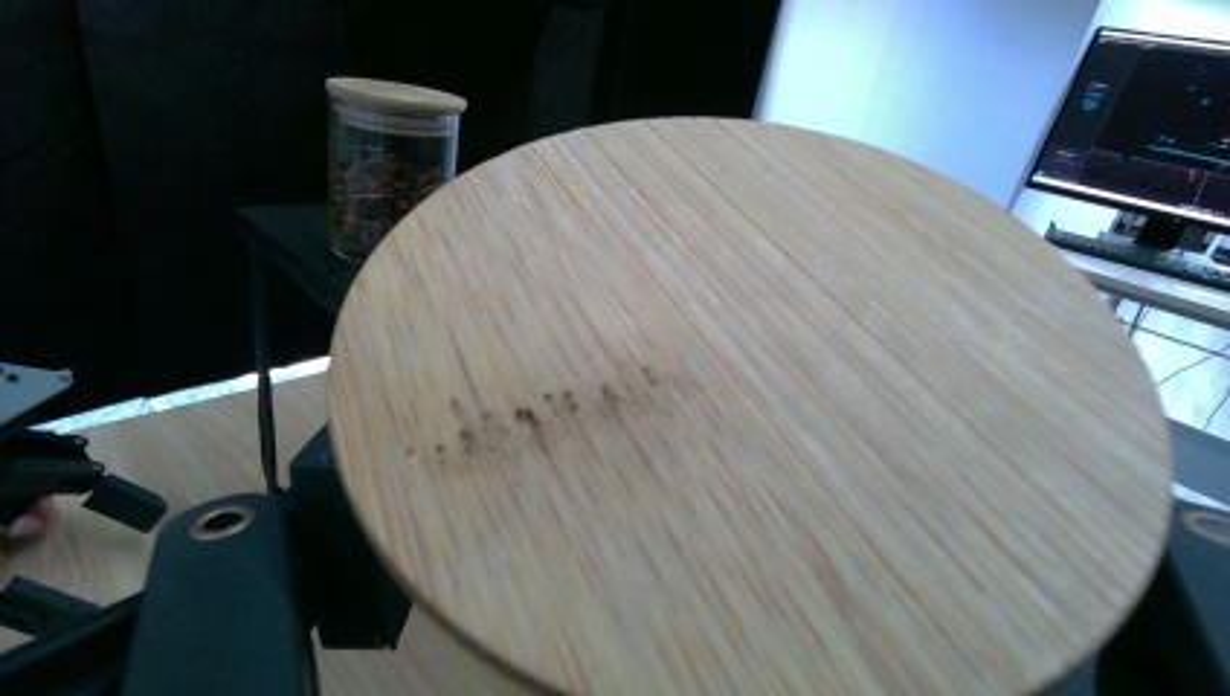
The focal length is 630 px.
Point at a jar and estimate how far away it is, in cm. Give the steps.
Pixel: (395, 123)
Edges: (329, 169), (453, 169)
Apparent size = 453 − 329 = 124 px
Actual size ≈ 6.1 cm
Depth = focal length × actual size / apparent size = 630 × 6.1 / 124 = 31.0 cm
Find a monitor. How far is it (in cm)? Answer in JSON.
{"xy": [1132, 155], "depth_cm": 142.1}
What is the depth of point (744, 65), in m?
1.627
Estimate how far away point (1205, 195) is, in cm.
138.3
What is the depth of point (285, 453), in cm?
50.9
